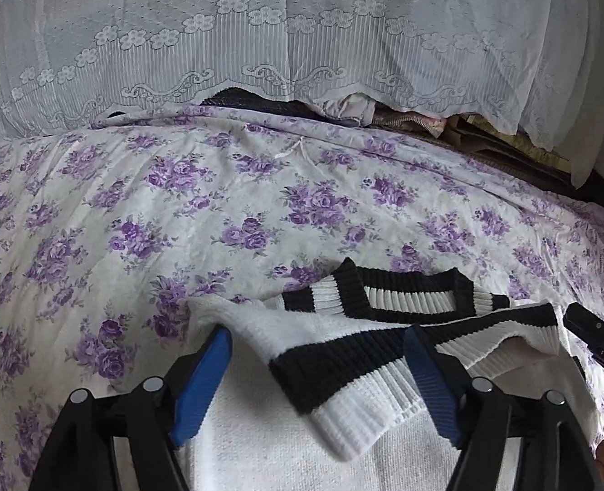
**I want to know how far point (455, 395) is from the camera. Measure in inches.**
2.4 in

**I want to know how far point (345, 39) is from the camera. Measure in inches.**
14.1 in

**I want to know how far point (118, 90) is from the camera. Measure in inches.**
14.4 in

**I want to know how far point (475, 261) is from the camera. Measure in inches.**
10.9 in

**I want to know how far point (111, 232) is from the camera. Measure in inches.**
8.1 in

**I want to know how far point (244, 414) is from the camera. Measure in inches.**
5.0 in

